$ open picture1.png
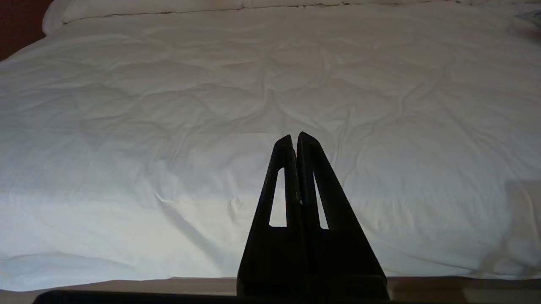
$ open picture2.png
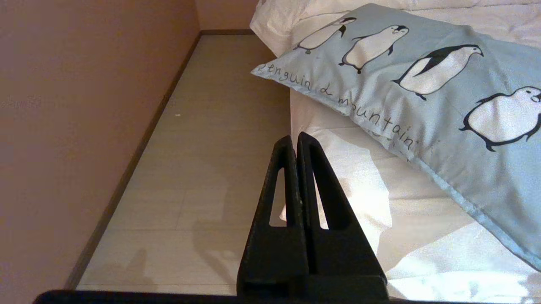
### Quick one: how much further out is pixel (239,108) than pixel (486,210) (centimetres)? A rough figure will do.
121

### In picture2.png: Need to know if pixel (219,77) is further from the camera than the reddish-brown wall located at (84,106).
Yes.

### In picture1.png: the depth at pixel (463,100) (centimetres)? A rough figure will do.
59

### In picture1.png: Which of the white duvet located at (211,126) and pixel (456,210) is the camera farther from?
white duvet located at (211,126)

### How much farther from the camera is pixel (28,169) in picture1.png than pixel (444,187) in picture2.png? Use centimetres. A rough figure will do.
12

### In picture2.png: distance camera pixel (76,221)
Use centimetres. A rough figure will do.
90

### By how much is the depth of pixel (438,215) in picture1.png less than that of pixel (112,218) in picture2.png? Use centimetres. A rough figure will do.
63

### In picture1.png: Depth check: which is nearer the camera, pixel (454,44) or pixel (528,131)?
pixel (528,131)

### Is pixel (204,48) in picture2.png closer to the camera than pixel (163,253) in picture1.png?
No.

